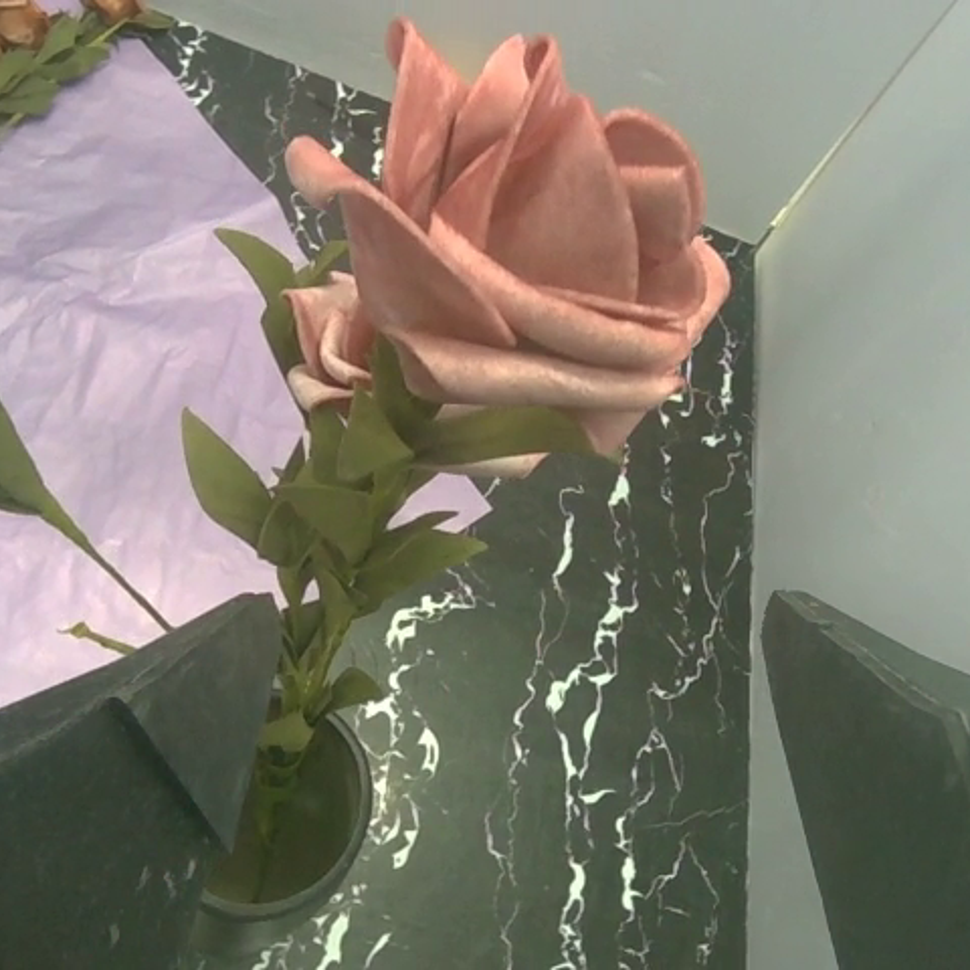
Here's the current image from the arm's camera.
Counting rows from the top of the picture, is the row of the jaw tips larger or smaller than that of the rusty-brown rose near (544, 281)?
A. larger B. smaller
A. larger
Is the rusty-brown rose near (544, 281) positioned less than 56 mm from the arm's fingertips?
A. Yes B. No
B. No
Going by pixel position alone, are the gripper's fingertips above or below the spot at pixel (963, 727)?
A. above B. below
A. above
